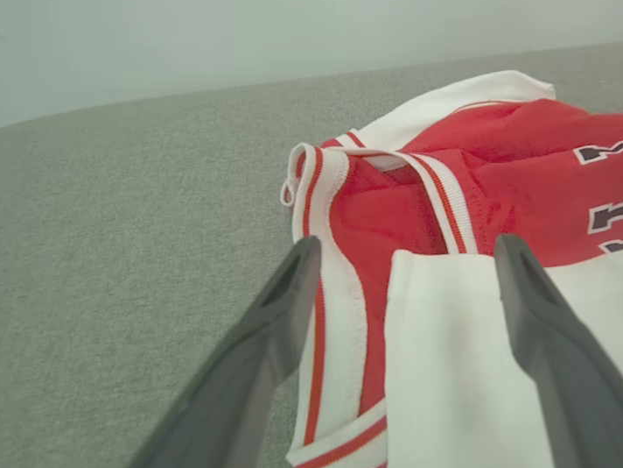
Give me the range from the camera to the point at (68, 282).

0.232m

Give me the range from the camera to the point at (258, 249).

0.216m

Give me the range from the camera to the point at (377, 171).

0.193m

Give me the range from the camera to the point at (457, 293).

0.149m

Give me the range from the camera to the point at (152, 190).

0.268m

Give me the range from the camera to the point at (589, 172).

0.164m

